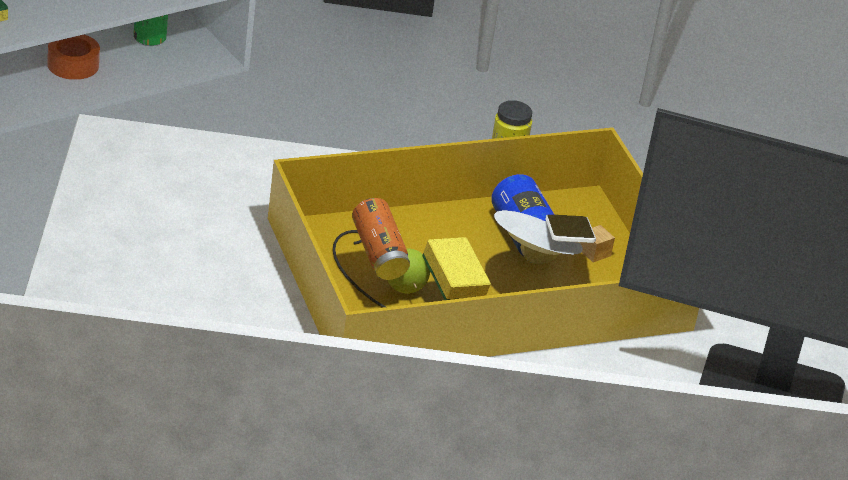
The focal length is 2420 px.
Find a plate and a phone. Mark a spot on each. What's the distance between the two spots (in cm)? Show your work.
Plate: pixel (534, 233), depth ≈ 390.0 cm
Phone: pixel (570, 228), depth ≈ 386.2 cm
Gap across the image ≈ 5.6 cm
Depth gap = 390.0 - 386.2 = 3.8 cm
Total distance = √(gap across the image² + depth gap²) = √(5.6² + 3.8²) = 6.8 cm
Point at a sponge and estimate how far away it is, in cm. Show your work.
Position in the image: (455, 268)
Edge pixels: (434, 279), (476, 258)
Apparent span = √((476 - 434)² + (279 - 258)²) = 47 px
Real span ≈ 7.7 cm
Distance = focal length × real span / apparent span = 2420 × 7.7 / 47 = 396.5 cm
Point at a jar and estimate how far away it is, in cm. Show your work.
Position in the image: (381, 238)
Edge pixels: (366, 200), (397, 277)
Apparent span = √((397 - 366)² + (277 - 200)²) = 83 px
Real span ≈ 13.5 cm
Distance = focal length × real span / apparent span = 2420 × 13.5 / 83 = 393.6 cm
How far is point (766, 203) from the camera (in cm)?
358.6
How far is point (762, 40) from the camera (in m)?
5.796
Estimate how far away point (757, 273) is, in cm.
366.2
